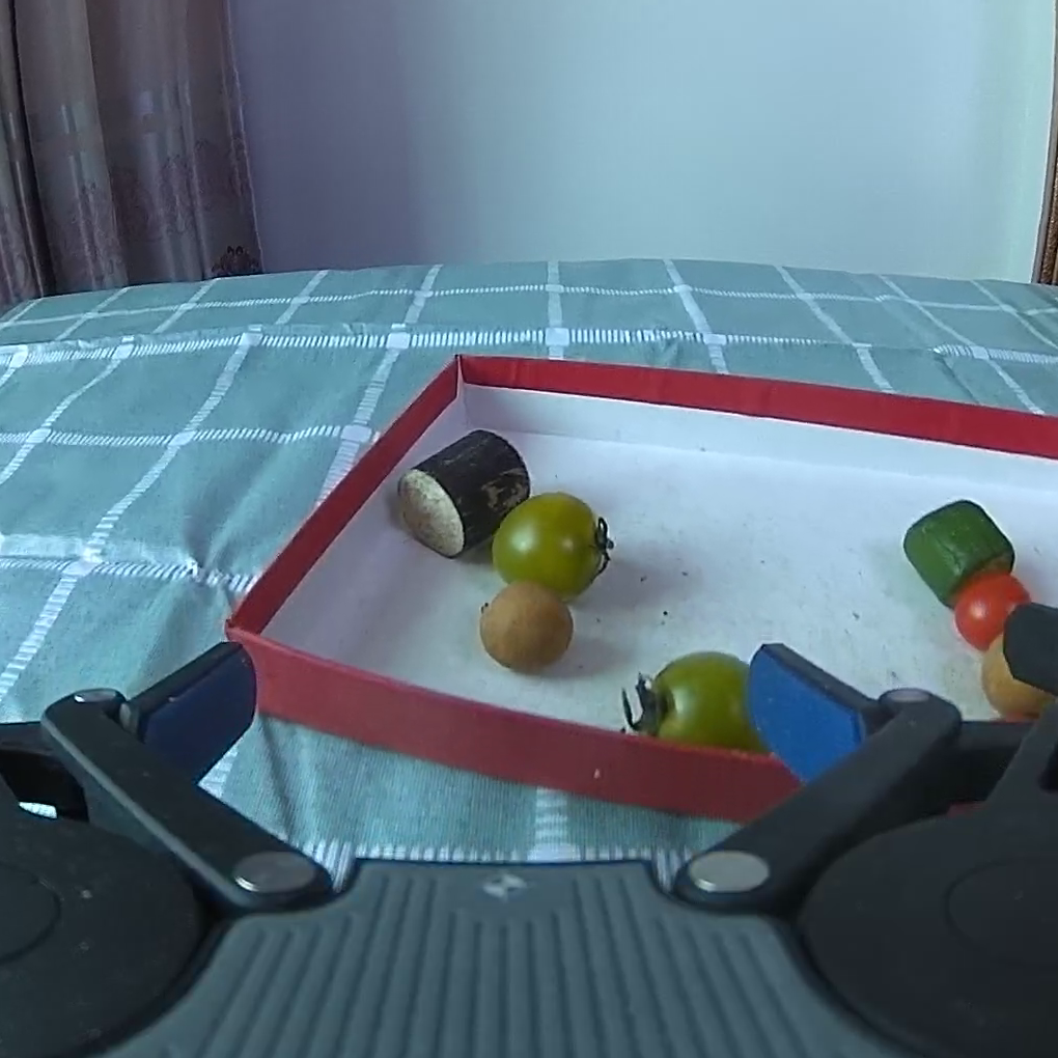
**which one is more distant the small brown round fruit at [522, 622] or the red-rimmed white tray**
the red-rimmed white tray

**Before I do anything, I need to know how wide the small brown round fruit at [522, 622] is. I need it in centimeters.**
2.5 cm

**The green tomato at [551, 543] — depth? I need it in centimeters.**
23.3 cm

